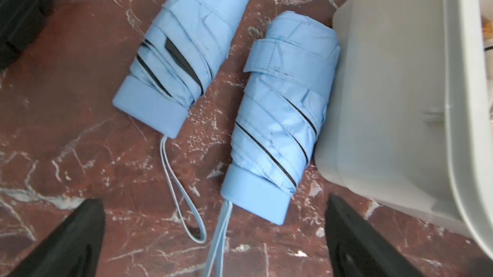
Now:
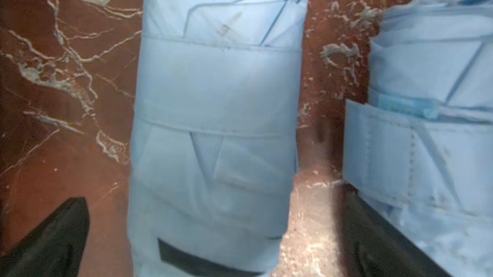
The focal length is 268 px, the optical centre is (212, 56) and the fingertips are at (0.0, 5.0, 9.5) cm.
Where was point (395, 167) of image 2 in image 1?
[266, 57]
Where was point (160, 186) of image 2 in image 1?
[180, 16]
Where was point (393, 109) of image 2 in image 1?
[270, 38]
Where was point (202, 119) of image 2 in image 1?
[206, 0]
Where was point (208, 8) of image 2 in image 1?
out of view
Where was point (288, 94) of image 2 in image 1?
[237, 15]
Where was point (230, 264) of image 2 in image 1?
[191, 64]
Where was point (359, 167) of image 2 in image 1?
[252, 61]
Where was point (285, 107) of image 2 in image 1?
[235, 18]
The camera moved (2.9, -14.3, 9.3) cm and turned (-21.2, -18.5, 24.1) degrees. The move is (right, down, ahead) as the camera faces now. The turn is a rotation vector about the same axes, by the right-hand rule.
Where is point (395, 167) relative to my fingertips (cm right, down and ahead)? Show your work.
Match in image 1: (266, 57)
Lens distortion: small
With the camera's turn undone = (266, 57) rotated by (21.2, 18.5, -24.1) degrees = (345, -101)
Disparity in y = -101 - 167 = -268 px
Pixels from centre = -101 - 56 = -157 px
Depth = (focal length * move down - pixels from centre * move ahead) / disparity = (268 * (-14.3) - (-157) * 9.3) / (-268) = (-3832.4 - (-1460.1)) / (-268) = -2372.3 / (-268) = 8.9 cm
Right of the camera ~ 6.1 cm
Down from the camera ~ 3.4 cm
Offset = (right, down, depth) - fingertips = (6.1, 3.4, 8.9) - (0.0, 5.0, 9.5) = (6.1, -1.6, -0.6) cm
If I closed now, would that point be between the fingertips? no
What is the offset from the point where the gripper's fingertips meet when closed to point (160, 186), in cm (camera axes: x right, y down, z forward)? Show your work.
Match in image 1: (180, 16)
Lens distortion: small
With the camera's turn undone = (180, 16) rotated by (21.2, 18.5, -24.1) degrees = (229, -94)
Disparity in y = -94 - 186 = -280 px
Pixels from centre = -94 - 56 = -150 px
Depth = (focal length * move down - pixels from centre * move ahead) / disparity = (268 * (-14.3) - (-150) * 9.3) / (-280) = (-3832.4 - (-1395)) / (-280) = -2437.4 / (-280) = 8.7 cm
Right of the camera ~ -1.7 cm
Down from the camera ~ 4.0 cm
Offset = (right, down, depth) - fingertips = (-1.7, 4.0, 8.7) - (0.0, 5.0, 9.5) = (-1.7, -1.0, -0.8) cm
If I closed now, would that point be between the fingertips? maybe
